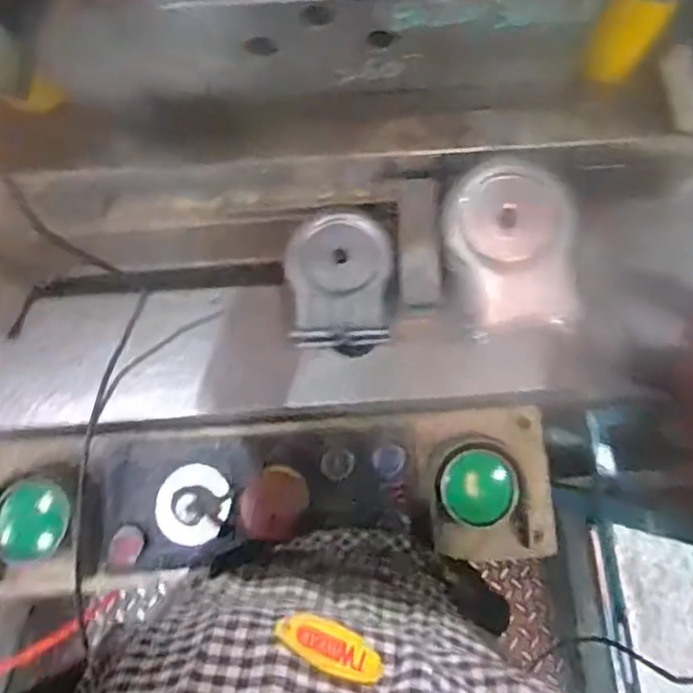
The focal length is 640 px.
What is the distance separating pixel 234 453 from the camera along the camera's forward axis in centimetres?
63.0

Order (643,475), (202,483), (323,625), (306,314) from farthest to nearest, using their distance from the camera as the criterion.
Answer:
(643,475)
(202,483)
(306,314)
(323,625)

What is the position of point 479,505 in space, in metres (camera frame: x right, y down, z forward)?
(0.127, 0.146, 0.628)

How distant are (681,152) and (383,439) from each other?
366mm

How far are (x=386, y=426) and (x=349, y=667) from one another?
350 millimetres

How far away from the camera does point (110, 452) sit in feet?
2.129

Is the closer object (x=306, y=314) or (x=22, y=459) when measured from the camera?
(x=306, y=314)

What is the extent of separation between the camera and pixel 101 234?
1.893ft

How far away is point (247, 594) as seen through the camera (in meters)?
0.387

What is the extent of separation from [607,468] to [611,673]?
270 millimetres

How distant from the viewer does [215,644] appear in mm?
279

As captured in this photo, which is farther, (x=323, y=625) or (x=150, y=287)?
(x=150, y=287)

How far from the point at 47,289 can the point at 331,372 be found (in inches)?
10.83

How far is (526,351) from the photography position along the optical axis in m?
0.591

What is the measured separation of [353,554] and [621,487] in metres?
0.613

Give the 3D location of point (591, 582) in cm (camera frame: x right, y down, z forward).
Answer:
(36.4, 33.9, 98.6)

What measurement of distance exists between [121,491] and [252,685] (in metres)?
0.416

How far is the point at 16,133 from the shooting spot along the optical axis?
18.68 inches

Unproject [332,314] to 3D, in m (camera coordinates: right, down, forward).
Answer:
(-0.012, -0.031, 0.555)

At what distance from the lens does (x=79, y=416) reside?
1.926 feet

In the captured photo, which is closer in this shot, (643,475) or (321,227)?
(321,227)

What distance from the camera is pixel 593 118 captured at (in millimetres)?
485

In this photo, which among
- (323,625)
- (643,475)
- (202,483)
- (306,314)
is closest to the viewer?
(323,625)
